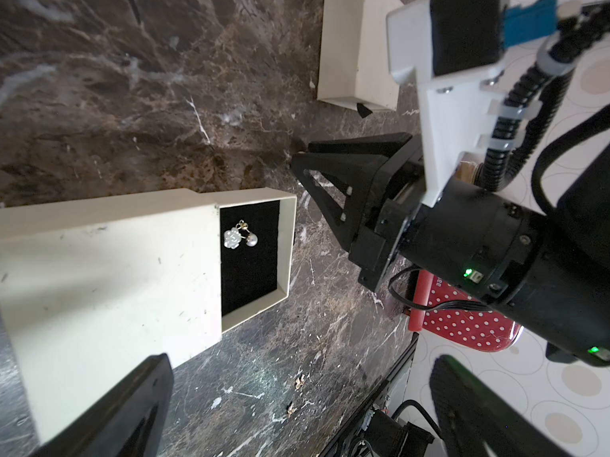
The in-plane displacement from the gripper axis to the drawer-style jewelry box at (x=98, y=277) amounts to 75 millimeters to the left and 24 millimeters up.
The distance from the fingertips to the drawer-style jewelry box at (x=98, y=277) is 81 millimeters.
